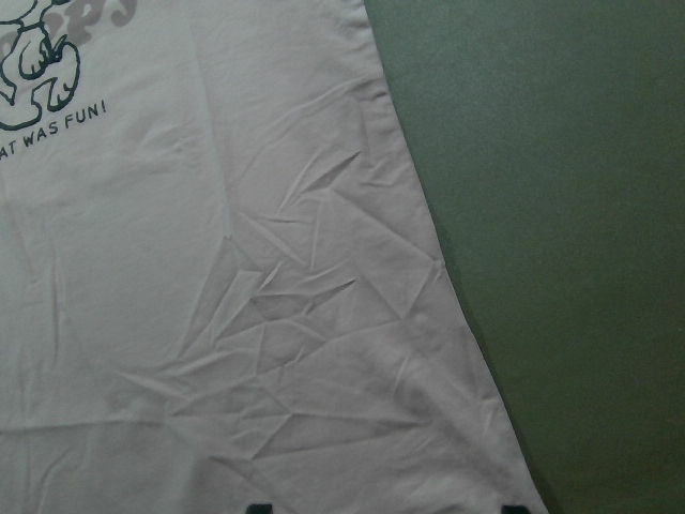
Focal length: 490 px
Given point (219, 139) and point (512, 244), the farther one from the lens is point (219, 139).
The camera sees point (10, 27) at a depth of 38.5 centimetres.
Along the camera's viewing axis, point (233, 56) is 32.4 centimetres out.
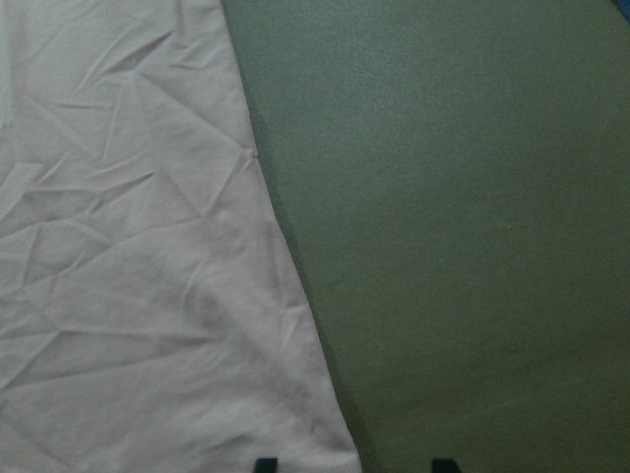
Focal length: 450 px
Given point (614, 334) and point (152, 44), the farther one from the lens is point (152, 44).
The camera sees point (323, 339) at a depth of 17.7 centimetres.
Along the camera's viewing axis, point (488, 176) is 18.7 centimetres out.
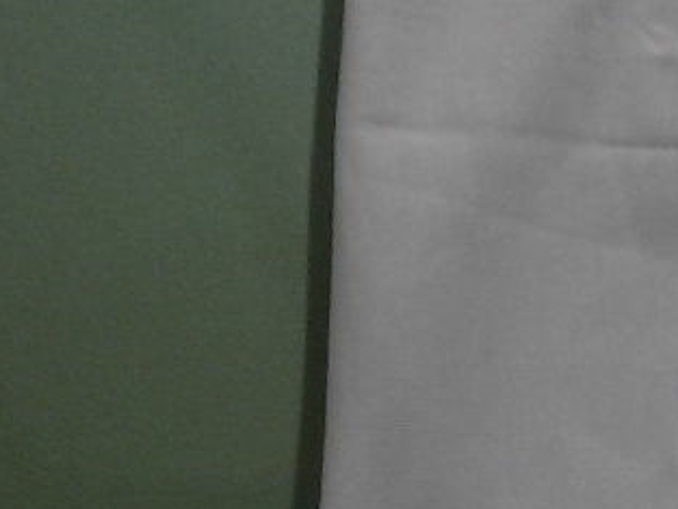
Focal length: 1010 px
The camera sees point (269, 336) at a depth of 16.4 centimetres.
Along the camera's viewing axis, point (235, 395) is 16.3 centimetres out.
